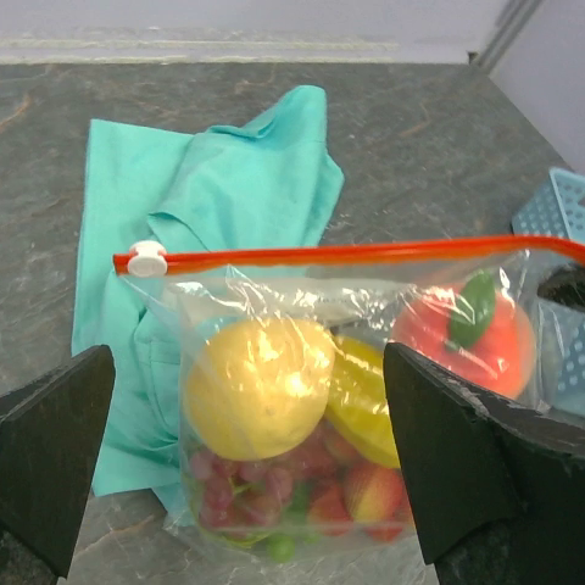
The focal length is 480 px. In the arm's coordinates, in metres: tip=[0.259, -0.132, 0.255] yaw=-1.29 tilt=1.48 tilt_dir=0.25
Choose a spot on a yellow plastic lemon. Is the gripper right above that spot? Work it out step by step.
Yellow plastic lemon: at (258, 383)
Where the gripper would land: (187, 466)
Offset right in the picture ~ 0.025 m
Offset up in the picture ~ 0.025 m
Picture right, in the arm's axes = (cos(yaw), sin(yaw)) = (cos(-1.29), sin(-1.29)) = (0.277, -0.961)
Picture up, in the arm's axes = (-sin(yaw), cos(yaw)) = (0.961, 0.277)
Move = offset right * picture right + offset up * picture up = 0.025 * (0.277, -0.961) + 0.025 * (0.961, 0.277) = (0.031, -0.017) m
New position = tip + move = (0.259, -0.132) + (0.031, -0.017) = (0.290, -0.149) m
Length of the move = sqrt(0.031**2 + (-0.017)**2) = 0.035 m
Lined up (within 0.02 m)? 0.035 >= 0.02, so no
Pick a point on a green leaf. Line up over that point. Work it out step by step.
Green leaf: at (474, 304)
Where the gripper would land: (187, 466)
Offset right in the picture ~ 0.133 m
Offset up in the picture ~ 0.065 m
Picture right, in the arm's axes = (cos(yaw), sin(yaw)) = (cos(-1.29), sin(-1.29)) = (0.277, -0.961)
Picture up, in the arm's axes = (-sin(yaw), cos(yaw)) = (0.961, 0.277)
Move = offset right * picture right + offset up * picture up = 0.133 * (0.277, -0.961) + 0.065 * (0.961, 0.277) = (0.099, -0.110) m
New position = tip + move = (0.259, -0.132) + (0.099, -0.110) = (0.358, -0.242) m
Length of the move = sqrt(0.099**2 + (-0.110)**2) = 0.148 m
Lined up to begin with (within 0.02 m)? 0.148 >= 0.02, so no
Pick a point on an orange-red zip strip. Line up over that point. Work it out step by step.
Orange-red zip strip: at (458, 249)
Where the gripper would land: (187, 466)
Offset right in the picture ~ 0.120 m
Offset up in the picture ~ 0.086 m
Picture right, in the arm's axes = (cos(yaw), sin(yaw)) = (cos(-1.29), sin(-1.29)) = (0.277, -0.961)
Picture up, in the arm's axes = (-sin(yaw), cos(yaw)) = (0.961, 0.277)
Move = offset right * picture right + offset up * picture up = 0.120 * (0.277, -0.961) + 0.086 * (0.961, 0.277) = (0.116, -0.091) m
New position = tip + move = (0.259, -0.132) + (0.116, -0.091) = (0.375, -0.223) m
Length of the move = sqrt(0.116**2 + (-0.091)**2) = 0.147 m
Lined up to begin with (within 0.02 m)? 0.147 >= 0.02, so no
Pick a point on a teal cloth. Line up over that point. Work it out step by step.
Teal cloth: at (255, 185)
Where the gripper would land: (187, 466)
Offset right in the picture ~ 0.061 m
Offset up in the picture ~ 0.310 m
Picture right, in the arm's axes = (cos(yaw), sin(yaw)) = (cos(-1.29), sin(-1.29)) = (0.277, -0.961)
Picture up, in the arm's axes = (-sin(yaw), cos(yaw)) = (0.961, 0.277)
Move = offset right * picture right + offset up * picture up = 0.061 * (0.277, -0.961) + 0.310 * (0.961, 0.277) = (0.315, 0.027) m
New position = tip + move = (0.259, -0.132) + (0.315, 0.027) = (0.574, -0.105) m
Length of the move = sqrt(0.315**2 + 0.027**2) = 0.316 m
Lined up to begin with (within 0.02 m)? 0.316 >= 0.02, so no
